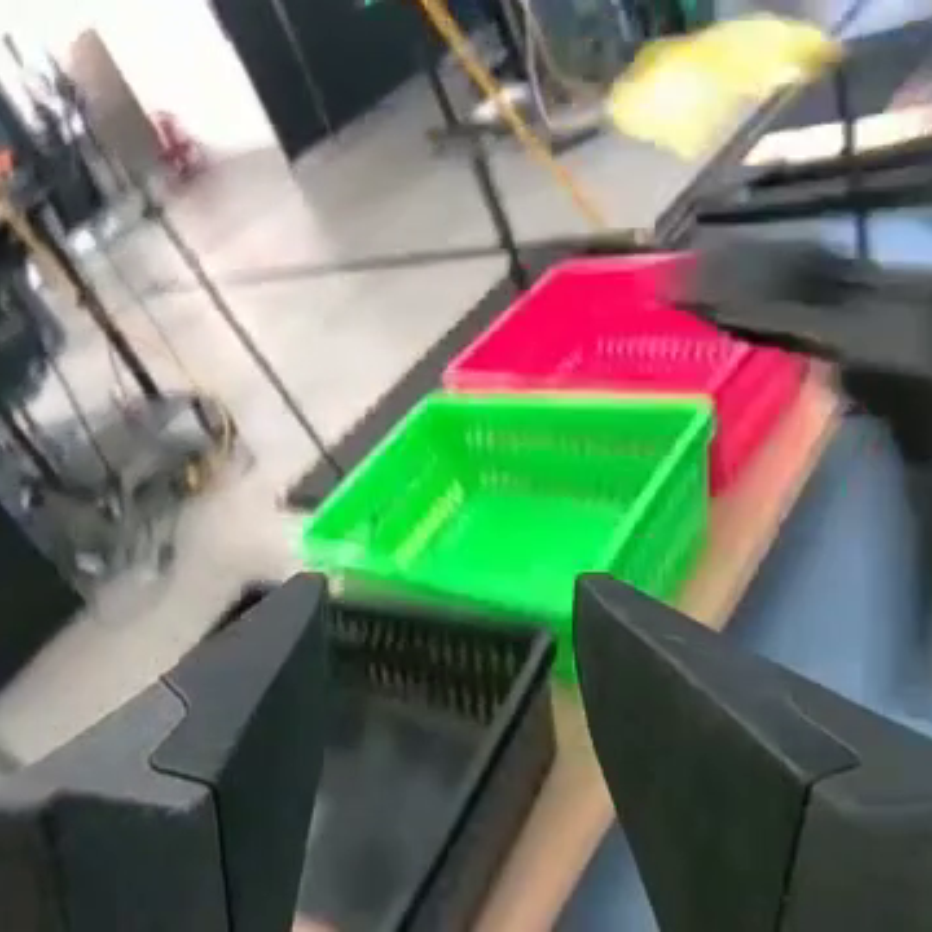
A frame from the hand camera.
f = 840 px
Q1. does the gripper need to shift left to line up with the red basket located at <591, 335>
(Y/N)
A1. N

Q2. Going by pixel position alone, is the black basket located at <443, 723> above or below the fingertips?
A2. In the picture, the black basket located at <443, 723> is below the fingertips.

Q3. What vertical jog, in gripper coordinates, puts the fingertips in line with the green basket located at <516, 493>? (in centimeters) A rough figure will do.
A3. The gripper should go 10 centimeters down.

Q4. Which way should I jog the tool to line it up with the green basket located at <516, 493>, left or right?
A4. My answer: right.

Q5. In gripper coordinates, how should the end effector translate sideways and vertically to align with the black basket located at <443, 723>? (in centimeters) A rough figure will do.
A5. Move the gripper 2 centimeters right and 16 centimeters down.

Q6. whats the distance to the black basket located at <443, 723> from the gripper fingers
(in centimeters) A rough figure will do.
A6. Around 25 centimeters, I'd say.

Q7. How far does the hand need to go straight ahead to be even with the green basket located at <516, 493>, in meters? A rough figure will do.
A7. Estimated 0.32 meters.

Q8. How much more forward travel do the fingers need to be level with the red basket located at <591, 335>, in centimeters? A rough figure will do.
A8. About 38 centimeters, forward only.

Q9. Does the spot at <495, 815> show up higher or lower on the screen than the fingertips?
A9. The spot at <495, 815> is lower in the image.

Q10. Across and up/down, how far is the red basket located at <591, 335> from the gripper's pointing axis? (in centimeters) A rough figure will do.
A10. In the tool frame, pointing the fingers straight at the red basket located at <591, 335> calls for a shift of 11 centimeters right and 3 centimeters down.

